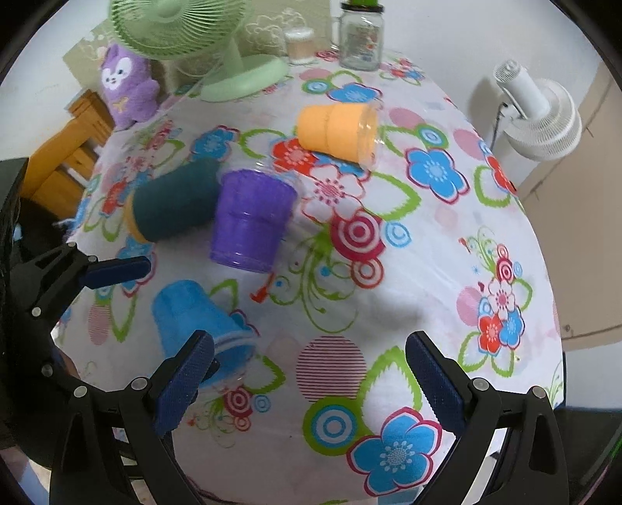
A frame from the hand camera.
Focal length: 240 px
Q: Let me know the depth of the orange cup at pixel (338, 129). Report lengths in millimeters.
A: The distance from the camera to the orange cup at pixel (338, 129) is 198 mm.
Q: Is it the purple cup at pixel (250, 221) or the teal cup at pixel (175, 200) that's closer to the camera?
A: Depth-wise, of the purple cup at pixel (250, 221) and the teal cup at pixel (175, 200), the nearer is the purple cup.
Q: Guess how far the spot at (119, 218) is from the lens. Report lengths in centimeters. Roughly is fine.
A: From the viewpoint of this photo, the spot at (119, 218) is 26 cm away.
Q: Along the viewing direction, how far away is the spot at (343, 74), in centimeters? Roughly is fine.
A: The camera is separated from the spot at (343, 74) by 32 cm.
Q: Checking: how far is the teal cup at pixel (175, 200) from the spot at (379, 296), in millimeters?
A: The real-world distance between the teal cup at pixel (175, 200) and the spot at (379, 296) is approximately 208 mm.
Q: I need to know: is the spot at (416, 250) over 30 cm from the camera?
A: no
